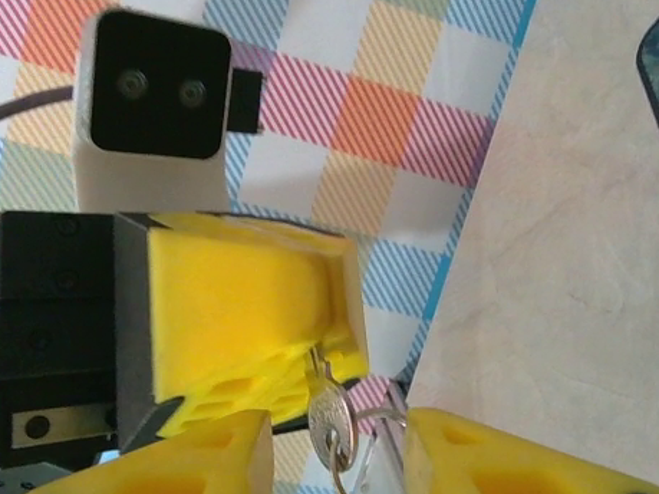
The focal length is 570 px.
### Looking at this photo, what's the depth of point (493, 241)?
~55.0 centimeters

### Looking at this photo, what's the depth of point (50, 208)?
~63.1 centimeters

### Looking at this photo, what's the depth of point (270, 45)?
~62.2 centimeters

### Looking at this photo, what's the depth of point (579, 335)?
~39.0 centimeters

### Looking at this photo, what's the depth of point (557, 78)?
~50.2 centimeters

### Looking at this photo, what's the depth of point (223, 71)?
~17.4 centimeters

